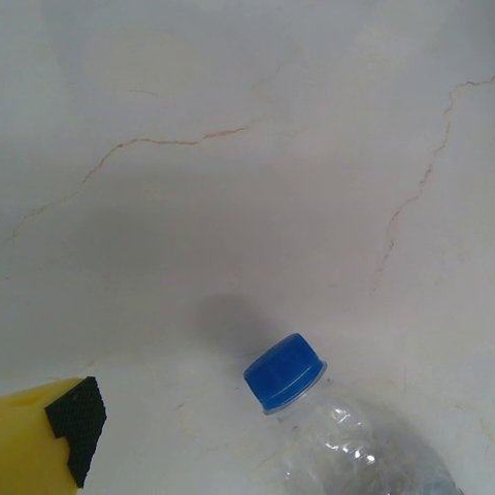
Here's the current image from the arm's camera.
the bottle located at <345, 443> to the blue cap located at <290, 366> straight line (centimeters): 6.9
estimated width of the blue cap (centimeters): 2.9
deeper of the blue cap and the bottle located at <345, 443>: bottle
